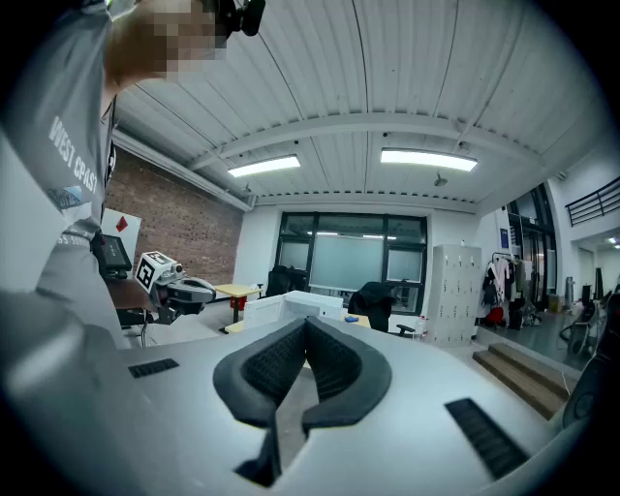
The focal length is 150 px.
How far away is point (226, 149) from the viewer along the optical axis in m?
1.849

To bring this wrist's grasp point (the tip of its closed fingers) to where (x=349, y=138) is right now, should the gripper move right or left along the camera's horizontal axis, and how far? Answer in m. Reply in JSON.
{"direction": "right", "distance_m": 0.575}

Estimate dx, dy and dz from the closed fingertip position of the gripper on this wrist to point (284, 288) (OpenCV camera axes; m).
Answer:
(-0.473, 0.897, 3.010)

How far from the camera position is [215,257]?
333.3 cm

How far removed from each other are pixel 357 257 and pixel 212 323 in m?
3.298

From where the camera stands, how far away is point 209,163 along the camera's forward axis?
210.3cm

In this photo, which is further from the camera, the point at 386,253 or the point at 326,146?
the point at 386,253

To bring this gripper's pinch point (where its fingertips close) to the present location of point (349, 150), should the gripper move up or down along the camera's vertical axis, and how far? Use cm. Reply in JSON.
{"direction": "up", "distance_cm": 142.8}

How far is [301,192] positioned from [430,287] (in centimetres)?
352.8

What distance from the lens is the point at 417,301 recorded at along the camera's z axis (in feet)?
9.103

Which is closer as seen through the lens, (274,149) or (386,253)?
(274,149)

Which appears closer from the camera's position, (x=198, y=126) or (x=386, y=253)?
(x=198, y=126)

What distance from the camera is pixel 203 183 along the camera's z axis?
246.5cm

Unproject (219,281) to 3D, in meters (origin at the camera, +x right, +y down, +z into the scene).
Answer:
(-2.275, 0.961, 3.470)

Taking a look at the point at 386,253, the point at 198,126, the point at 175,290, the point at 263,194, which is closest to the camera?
the point at 175,290

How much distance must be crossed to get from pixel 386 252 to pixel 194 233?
4.255 metres

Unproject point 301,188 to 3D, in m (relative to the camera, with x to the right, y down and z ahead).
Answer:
(-0.105, -1.303, 3.264)

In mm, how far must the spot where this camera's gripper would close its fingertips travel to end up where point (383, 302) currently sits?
2010

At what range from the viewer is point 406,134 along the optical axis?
1.337 meters

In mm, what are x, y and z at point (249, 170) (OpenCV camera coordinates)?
(-869, -1145, 2027)

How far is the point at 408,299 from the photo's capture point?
2852 mm

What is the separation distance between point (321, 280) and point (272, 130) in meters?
3.126

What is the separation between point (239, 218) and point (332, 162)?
9.926 ft

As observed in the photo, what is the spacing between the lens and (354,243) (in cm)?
340.8

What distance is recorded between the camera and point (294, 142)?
1881 millimetres

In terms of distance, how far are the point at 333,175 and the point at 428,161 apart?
1.647 meters

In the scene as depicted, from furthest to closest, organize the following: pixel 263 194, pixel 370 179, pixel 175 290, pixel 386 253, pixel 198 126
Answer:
pixel 263 194, pixel 386 253, pixel 370 179, pixel 198 126, pixel 175 290
